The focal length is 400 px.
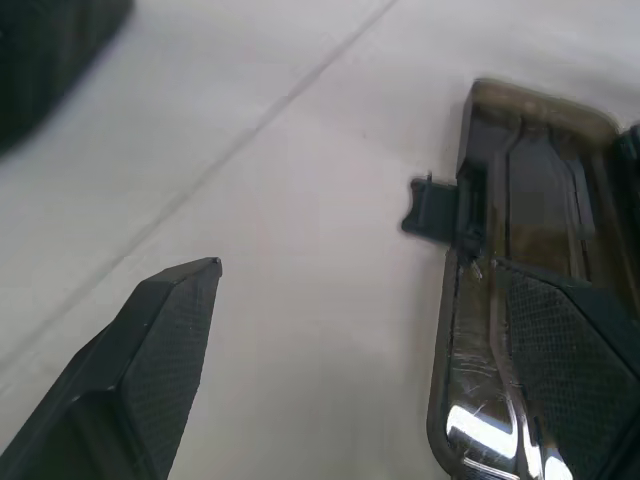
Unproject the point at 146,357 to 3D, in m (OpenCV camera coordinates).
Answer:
(-0.027, 0.018, 0.061)

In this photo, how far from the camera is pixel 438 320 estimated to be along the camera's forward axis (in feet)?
0.441

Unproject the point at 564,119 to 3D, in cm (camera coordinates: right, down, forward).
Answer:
(13.5, -6.8, 21.6)

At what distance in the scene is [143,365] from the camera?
0.061 metres

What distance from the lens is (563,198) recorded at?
0.586 feet

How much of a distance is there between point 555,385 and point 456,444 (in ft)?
0.153

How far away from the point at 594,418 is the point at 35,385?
138mm

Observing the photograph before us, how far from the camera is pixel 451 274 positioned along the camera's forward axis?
14.6 centimetres

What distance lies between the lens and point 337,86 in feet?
0.736

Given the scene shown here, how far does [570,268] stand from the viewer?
154 mm

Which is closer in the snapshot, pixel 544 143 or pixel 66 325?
pixel 66 325

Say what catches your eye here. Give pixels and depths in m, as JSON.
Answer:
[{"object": "lid", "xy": [520, 191], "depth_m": 0.177}]

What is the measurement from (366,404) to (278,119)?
0.469 ft

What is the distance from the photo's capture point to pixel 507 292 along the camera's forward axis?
9.4 centimetres

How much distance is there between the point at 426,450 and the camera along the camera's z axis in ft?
0.376

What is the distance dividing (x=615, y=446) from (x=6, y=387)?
0.147 m

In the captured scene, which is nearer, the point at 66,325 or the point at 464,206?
the point at 66,325

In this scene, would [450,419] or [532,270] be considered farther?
[450,419]
